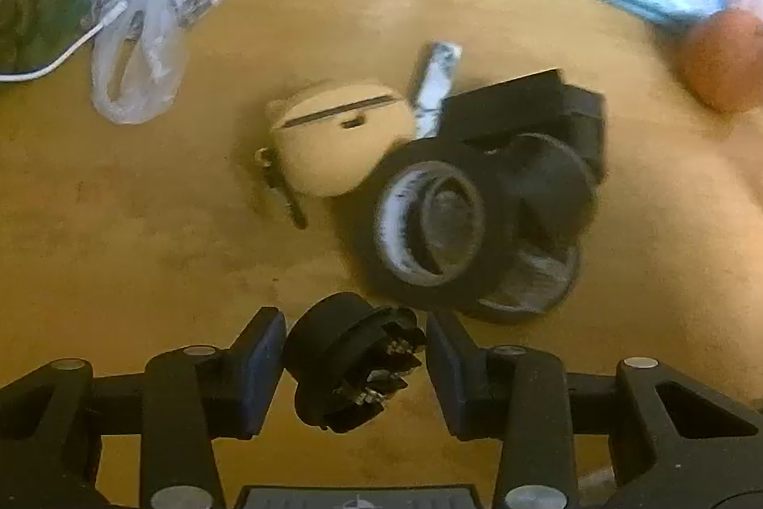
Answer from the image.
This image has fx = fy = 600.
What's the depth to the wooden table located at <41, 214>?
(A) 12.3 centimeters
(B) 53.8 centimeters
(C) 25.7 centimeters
C

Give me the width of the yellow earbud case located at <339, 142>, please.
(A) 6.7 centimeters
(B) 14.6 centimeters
A

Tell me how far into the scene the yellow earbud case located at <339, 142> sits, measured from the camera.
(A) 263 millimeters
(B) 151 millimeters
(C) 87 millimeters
A

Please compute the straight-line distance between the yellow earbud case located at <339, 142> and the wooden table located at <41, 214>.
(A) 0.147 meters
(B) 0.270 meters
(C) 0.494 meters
A

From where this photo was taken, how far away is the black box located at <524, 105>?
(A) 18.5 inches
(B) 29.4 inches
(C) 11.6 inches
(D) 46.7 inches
C

